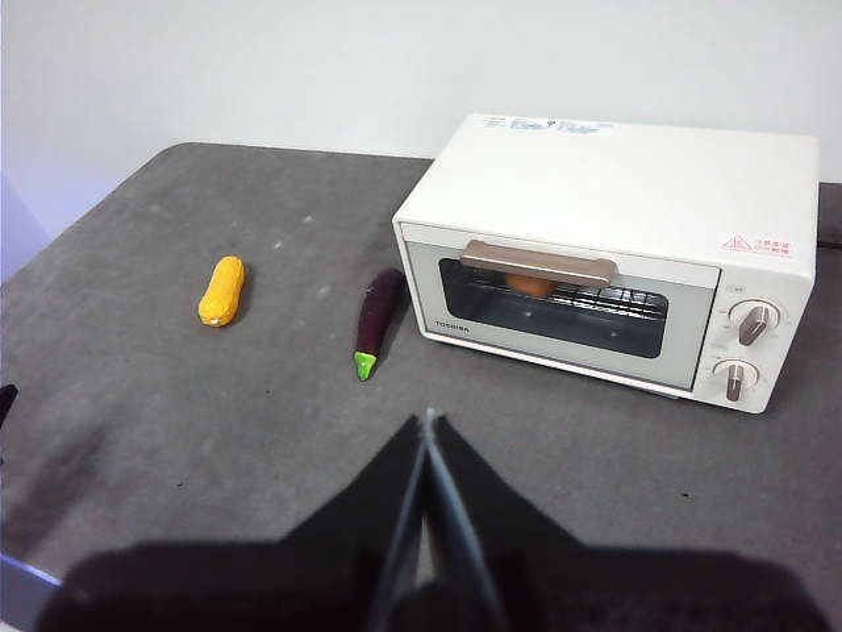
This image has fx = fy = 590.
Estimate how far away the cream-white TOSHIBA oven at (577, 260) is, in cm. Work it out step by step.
Real size ≈ 35.4 cm
Opposite edges: (401, 248), (813, 276)
Size in pixels = √((813 - 401)² + (276 - 248)²) = 413 px
Distance = focal length · real size / size in pixels = 590 · 35.4 / 413 = 50.6 cm
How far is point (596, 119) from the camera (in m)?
0.863
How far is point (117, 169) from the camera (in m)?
1.305
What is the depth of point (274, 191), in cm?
100.3
